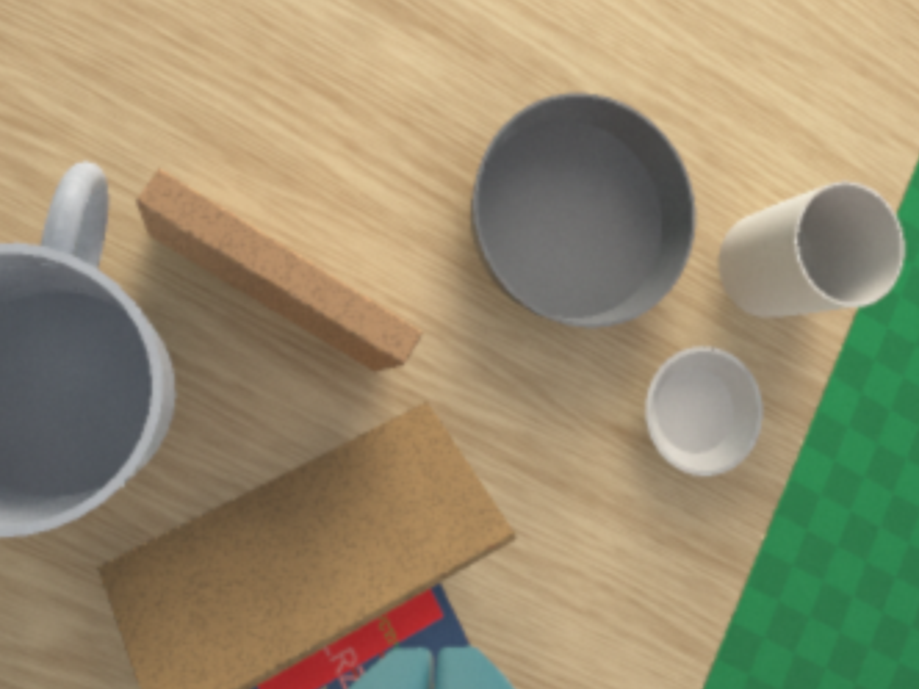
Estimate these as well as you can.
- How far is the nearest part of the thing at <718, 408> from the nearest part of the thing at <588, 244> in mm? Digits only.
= 27
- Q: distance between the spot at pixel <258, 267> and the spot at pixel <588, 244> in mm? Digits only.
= 164
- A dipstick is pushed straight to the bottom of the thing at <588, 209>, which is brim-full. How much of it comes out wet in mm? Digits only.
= 22
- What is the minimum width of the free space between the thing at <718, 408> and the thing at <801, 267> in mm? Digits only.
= 26
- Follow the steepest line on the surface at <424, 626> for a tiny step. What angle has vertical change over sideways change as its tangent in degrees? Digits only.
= 0
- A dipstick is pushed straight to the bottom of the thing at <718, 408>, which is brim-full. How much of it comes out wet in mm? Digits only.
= 10
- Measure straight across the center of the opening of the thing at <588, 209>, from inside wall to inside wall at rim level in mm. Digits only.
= 99
